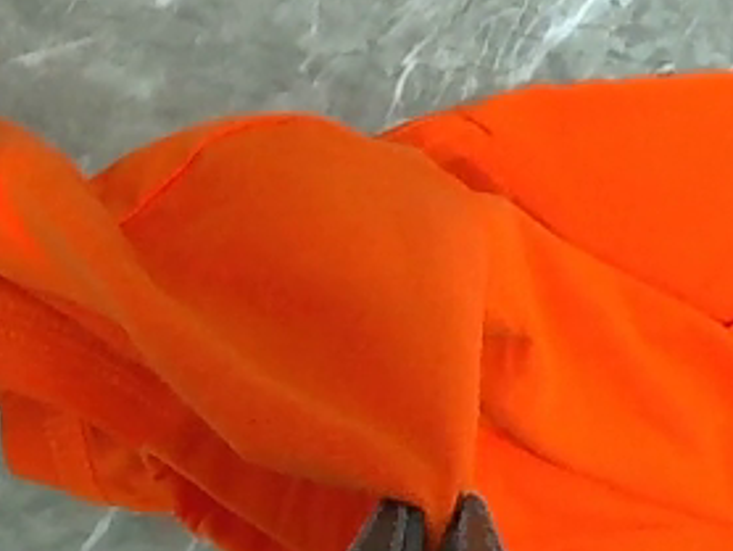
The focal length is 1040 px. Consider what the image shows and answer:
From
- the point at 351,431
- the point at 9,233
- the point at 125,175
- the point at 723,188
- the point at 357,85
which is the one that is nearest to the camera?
the point at 351,431

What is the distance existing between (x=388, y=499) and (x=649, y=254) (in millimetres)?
302

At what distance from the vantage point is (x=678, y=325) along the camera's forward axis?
40.5cm

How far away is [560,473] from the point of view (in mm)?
388

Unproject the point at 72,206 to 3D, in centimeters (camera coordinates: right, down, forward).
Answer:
(-6.9, -1.6, 25.7)

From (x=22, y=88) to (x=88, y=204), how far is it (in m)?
0.072

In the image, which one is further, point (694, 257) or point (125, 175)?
point (694, 257)

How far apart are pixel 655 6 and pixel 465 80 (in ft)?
0.302

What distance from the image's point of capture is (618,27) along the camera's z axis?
40.1 cm

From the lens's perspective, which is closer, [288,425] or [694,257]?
[288,425]

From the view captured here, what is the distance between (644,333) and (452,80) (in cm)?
12.3

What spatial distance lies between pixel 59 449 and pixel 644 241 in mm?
237

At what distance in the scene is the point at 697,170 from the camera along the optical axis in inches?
16.56

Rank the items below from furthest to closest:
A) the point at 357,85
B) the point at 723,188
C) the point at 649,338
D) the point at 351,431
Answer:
the point at 723,188, the point at 649,338, the point at 357,85, the point at 351,431

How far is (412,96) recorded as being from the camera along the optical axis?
0.368m

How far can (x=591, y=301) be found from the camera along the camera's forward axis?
0.382m

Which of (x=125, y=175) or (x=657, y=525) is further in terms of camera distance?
(x=657, y=525)

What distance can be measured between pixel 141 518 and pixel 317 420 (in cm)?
19.1

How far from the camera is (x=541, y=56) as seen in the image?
15.28 inches

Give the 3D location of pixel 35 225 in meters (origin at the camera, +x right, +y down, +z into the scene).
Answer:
(-0.076, -0.011, 0.252)

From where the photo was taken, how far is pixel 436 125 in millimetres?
364

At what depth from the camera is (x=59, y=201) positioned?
0.257 meters

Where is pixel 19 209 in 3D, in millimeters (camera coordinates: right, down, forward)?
(-80, -15, 253)
